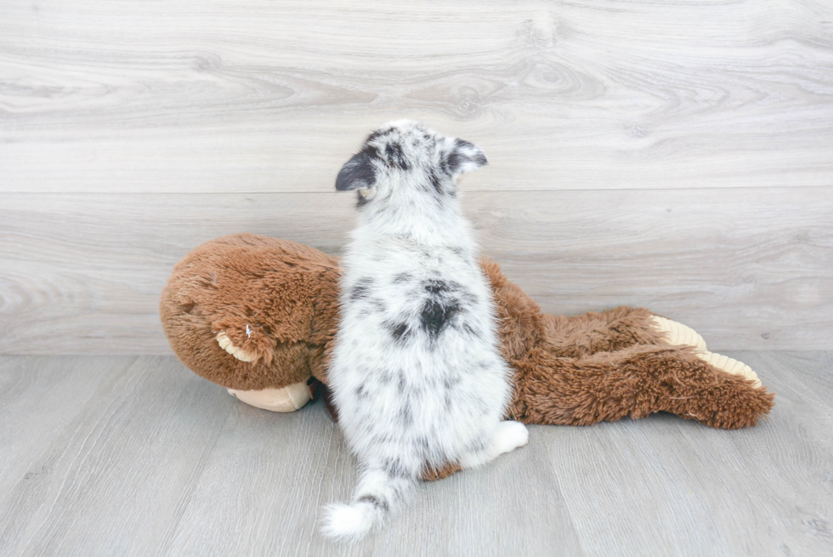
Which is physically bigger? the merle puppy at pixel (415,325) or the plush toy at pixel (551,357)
The plush toy.
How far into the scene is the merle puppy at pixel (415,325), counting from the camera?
47.7 centimetres.
